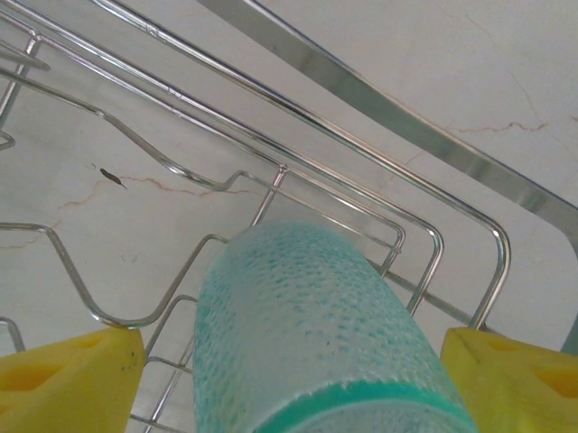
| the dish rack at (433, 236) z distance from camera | 189 millimetres |
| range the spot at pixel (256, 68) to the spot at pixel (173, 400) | 174 millimetres |
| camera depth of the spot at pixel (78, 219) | 168 millimetres |
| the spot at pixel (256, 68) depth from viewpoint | 169 millimetres |
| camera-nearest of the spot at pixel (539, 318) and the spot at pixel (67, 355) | the spot at pixel (67, 355) |
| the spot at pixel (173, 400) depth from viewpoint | 185 millimetres |
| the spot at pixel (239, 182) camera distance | 175 millimetres |
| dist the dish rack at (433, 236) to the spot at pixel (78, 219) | 180 millimetres |
